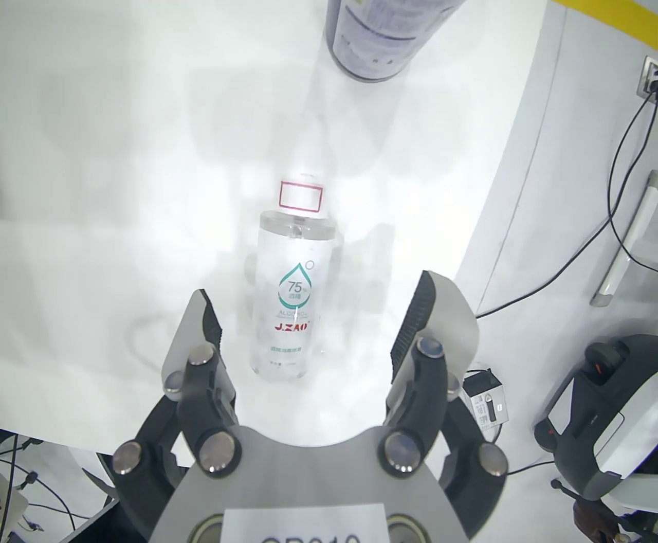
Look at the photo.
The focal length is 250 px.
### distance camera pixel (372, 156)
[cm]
13.8

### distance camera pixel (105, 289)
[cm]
16.4

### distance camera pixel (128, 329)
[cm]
17.7

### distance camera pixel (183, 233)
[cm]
15.0

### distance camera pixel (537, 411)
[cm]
109.5

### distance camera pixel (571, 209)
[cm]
76.8

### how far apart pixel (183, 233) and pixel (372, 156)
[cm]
12.2

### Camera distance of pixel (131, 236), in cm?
15.0

